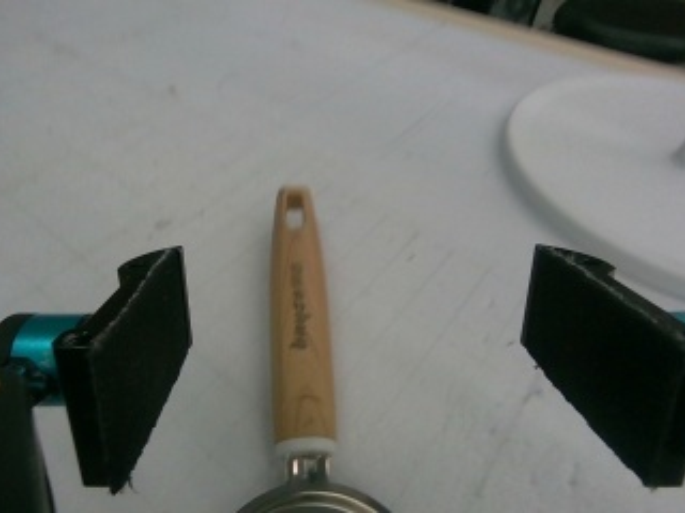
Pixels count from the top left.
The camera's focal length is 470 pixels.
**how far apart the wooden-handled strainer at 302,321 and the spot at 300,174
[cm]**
~12 centimeters

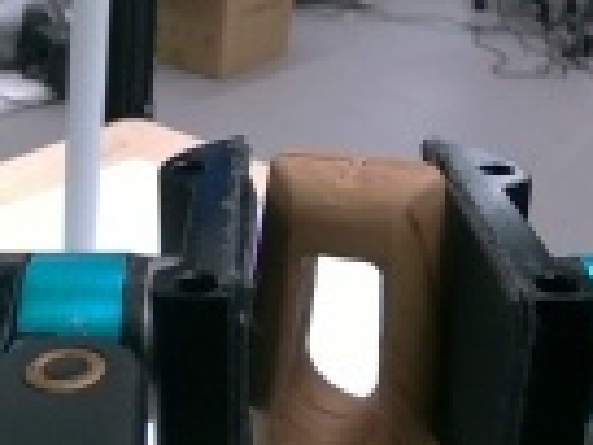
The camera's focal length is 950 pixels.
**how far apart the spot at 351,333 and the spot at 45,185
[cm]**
~27 centimeters

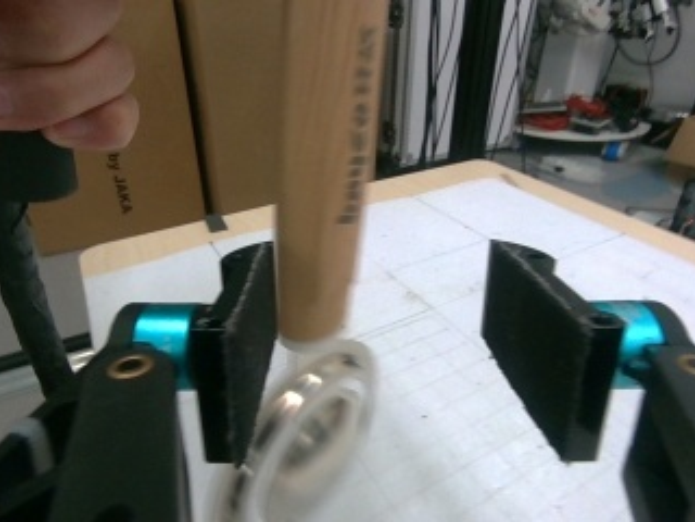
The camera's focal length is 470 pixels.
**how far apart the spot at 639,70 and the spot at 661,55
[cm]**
~14 centimeters

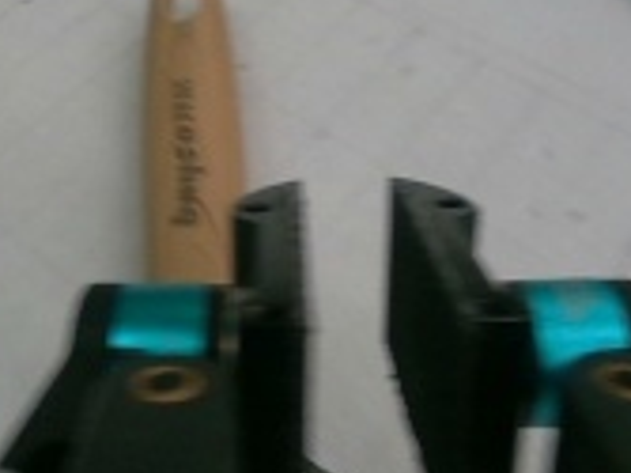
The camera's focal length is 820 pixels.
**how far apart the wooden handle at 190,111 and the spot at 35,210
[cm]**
~5 centimeters

